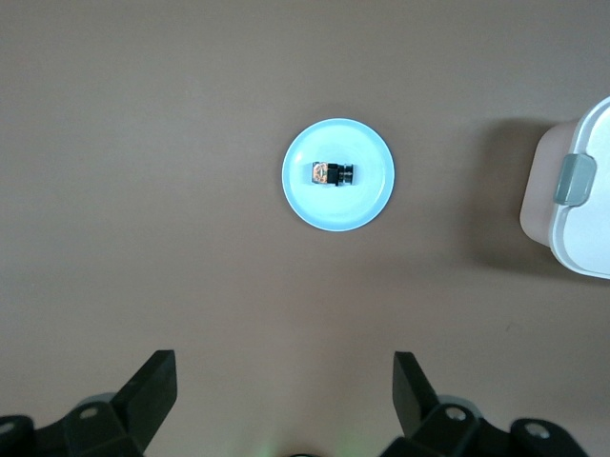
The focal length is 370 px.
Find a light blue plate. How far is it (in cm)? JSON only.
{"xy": [344, 207], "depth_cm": 63.2}
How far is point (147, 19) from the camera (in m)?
0.600
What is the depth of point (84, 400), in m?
0.725
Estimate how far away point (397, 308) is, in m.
0.665
